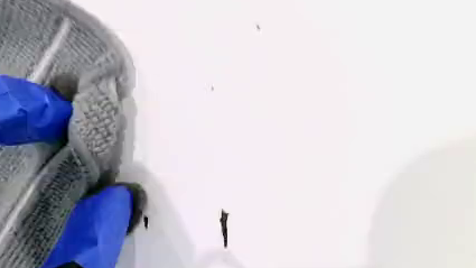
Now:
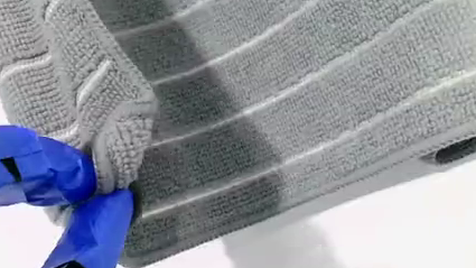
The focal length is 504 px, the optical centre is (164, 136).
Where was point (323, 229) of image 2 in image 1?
out of view
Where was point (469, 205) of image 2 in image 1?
out of view
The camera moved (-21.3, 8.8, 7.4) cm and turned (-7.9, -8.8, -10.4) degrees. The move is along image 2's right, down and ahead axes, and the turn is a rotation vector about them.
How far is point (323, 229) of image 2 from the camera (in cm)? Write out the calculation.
Same point in image 1: out of view, so can't triangulate
Depth: about 20.7 cm
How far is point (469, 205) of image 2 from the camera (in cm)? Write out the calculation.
Same point in image 1: out of view, so can't triangulate
Depth: about 17.3 cm
